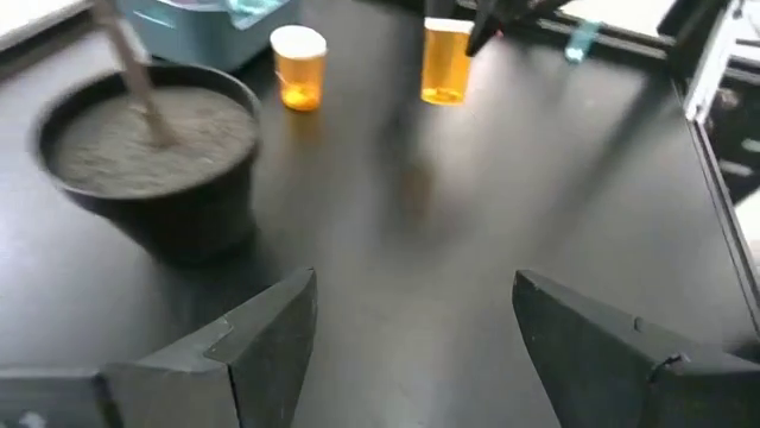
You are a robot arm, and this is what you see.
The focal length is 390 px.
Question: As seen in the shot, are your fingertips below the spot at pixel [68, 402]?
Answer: No.

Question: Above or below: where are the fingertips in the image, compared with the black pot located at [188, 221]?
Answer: The fingertips appear below the black pot located at [188, 221] in the image.

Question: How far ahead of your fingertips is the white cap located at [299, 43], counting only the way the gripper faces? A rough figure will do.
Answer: Still 29 centimeters.

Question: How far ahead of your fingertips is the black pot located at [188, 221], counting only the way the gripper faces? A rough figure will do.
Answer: Still 11 centimeters.

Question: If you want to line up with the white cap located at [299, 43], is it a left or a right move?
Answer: That's left.

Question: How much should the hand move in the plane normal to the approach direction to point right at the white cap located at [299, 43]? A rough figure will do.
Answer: Go 9 centimeters to the left and 9 centimeters up.

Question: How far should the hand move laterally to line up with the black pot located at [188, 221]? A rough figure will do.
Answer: I'd say 13 centimeters to the left.

